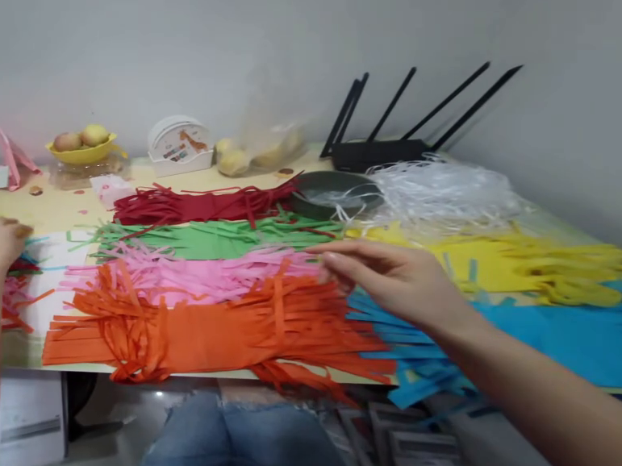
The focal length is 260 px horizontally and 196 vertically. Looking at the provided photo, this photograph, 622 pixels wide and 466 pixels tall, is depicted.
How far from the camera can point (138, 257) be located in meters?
0.396

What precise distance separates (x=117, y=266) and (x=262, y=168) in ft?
1.693

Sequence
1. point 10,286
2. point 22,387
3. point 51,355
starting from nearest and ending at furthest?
point 51,355, point 10,286, point 22,387

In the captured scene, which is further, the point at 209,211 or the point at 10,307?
the point at 209,211

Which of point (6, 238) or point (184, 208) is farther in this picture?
point (184, 208)

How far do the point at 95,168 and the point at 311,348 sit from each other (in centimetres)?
79.4

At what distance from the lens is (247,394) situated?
46.1 centimetres

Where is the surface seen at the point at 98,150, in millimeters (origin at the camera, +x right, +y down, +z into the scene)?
(-479, -306, 539)

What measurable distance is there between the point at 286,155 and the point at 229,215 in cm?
30.7

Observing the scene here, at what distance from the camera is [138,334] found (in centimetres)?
31.2

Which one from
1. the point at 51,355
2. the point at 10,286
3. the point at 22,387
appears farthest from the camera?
the point at 22,387

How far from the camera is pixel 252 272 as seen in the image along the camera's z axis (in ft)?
1.504

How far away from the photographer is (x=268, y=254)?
504 mm

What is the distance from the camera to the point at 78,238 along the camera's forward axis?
0.421 metres

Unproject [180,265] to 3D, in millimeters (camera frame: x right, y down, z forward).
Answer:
(-201, 76, 443)

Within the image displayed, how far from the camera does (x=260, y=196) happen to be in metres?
0.657

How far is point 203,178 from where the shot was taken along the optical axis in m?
0.713

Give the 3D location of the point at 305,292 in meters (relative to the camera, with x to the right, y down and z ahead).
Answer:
(-0.002, 0.124, 0.472)

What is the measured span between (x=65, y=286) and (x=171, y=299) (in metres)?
0.205

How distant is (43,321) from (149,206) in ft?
1.289

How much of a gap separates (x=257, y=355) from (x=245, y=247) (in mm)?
257

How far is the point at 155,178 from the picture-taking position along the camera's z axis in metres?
0.665
